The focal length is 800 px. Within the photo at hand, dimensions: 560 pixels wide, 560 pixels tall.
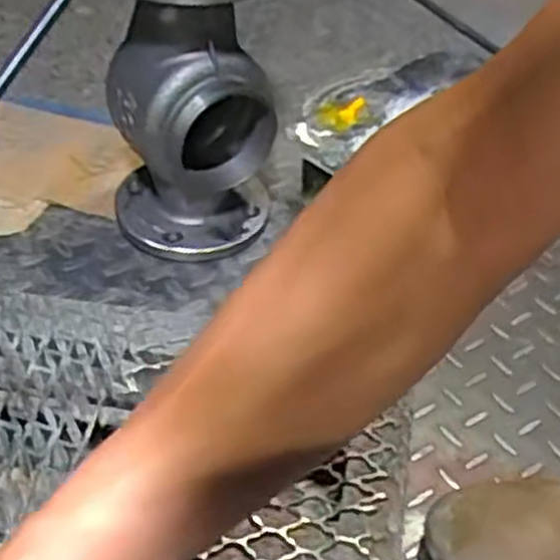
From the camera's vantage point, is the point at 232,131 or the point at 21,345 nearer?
the point at 21,345

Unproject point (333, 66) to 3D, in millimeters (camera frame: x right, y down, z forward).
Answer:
(71, -282, 1069)

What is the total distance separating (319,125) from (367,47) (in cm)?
45.6

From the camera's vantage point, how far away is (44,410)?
532 mm

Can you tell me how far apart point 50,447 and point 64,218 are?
0.382 meters

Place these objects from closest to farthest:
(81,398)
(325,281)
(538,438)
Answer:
1. (325,281)
2. (81,398)
3. (538,438)

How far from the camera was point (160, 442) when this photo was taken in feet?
0.912

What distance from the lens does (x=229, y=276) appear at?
76.8 centimetres

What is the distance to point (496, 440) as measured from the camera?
2.090ft

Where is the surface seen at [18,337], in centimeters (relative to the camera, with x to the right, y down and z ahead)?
(-19.0, 4.2, 57.9)

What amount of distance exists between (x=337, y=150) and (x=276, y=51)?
587 millimetres

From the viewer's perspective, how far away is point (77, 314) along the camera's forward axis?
0.592m

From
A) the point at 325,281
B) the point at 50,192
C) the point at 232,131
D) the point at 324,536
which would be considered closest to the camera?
the point at 325,281

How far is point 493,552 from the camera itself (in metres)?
0.515

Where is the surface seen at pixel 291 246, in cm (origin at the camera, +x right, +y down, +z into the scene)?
(0.4, -1.2, 29.6)

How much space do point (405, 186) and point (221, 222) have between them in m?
0.535

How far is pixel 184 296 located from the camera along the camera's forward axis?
75.7cm

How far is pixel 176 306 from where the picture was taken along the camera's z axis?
0.753 meters

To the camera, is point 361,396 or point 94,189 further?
point 94,189

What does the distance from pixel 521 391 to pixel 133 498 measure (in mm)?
471

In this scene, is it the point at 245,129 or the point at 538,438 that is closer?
the point at 538,438

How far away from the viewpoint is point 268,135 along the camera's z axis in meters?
0.735

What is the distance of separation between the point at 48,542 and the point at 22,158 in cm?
70.1
